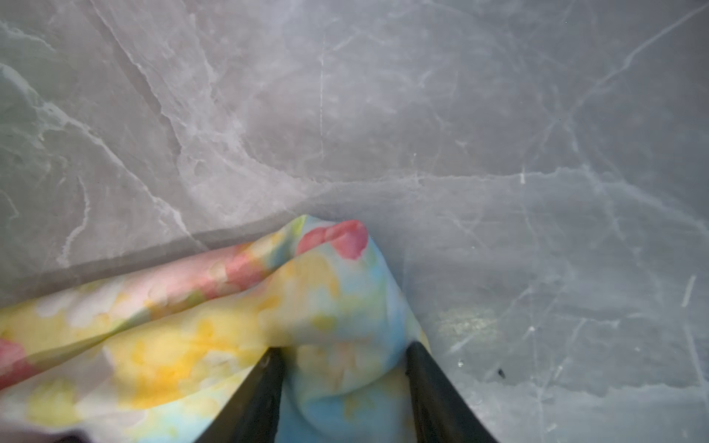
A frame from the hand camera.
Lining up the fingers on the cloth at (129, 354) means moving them 80 millimetres to the left and 2 millimetres up.
